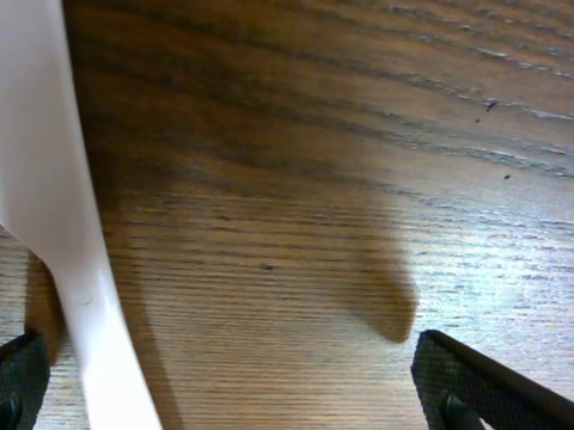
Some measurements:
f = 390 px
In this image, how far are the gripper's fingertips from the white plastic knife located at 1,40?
About 7.9 centimeters.
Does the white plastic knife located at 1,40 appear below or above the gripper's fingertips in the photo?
Above.
